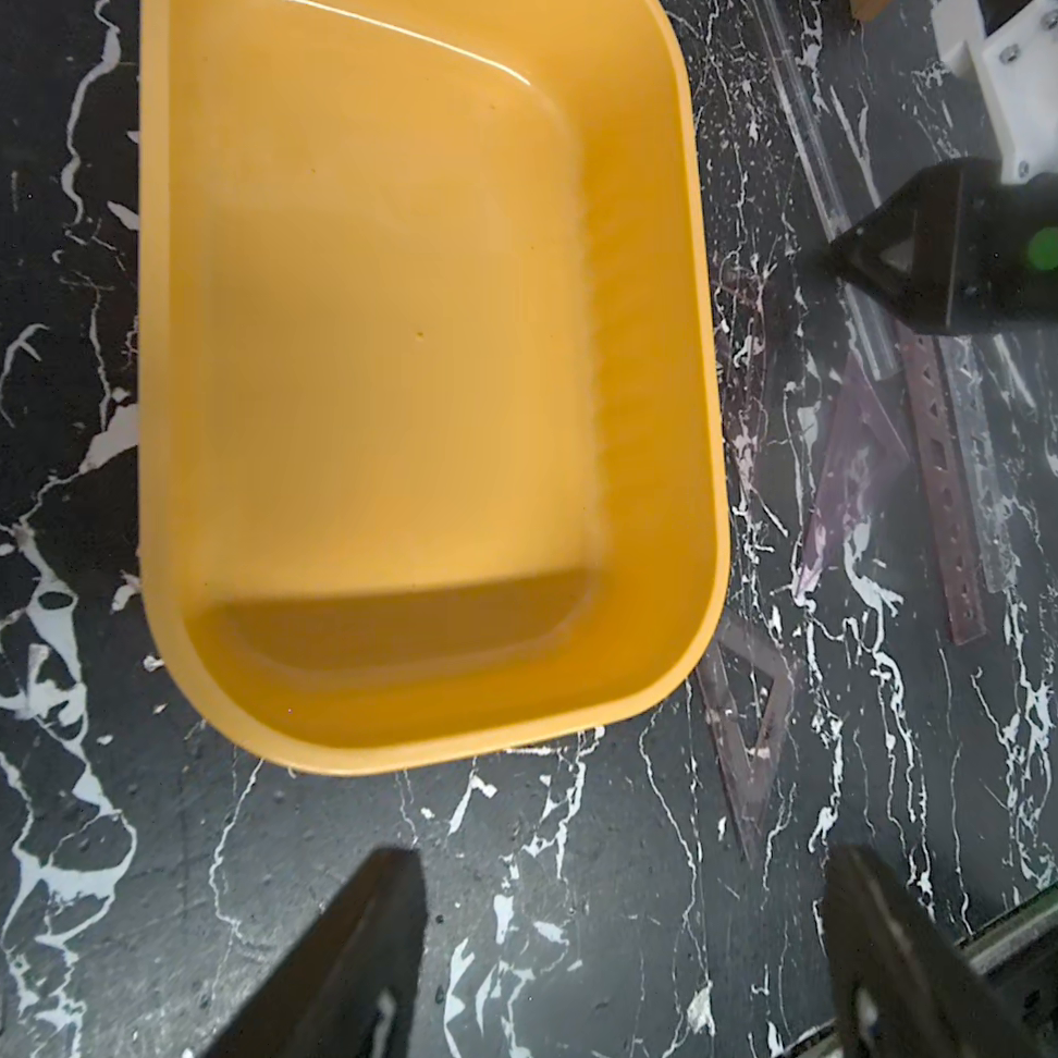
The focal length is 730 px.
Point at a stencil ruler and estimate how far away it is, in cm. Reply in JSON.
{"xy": [944, 467], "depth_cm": 42.3}
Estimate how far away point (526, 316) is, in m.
0.280
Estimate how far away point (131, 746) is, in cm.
20.0
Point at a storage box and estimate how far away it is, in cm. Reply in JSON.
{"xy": [402, 287], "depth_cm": 25.4}
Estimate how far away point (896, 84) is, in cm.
45.2
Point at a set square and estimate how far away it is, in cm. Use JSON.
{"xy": [745, 728], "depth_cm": 31.8}
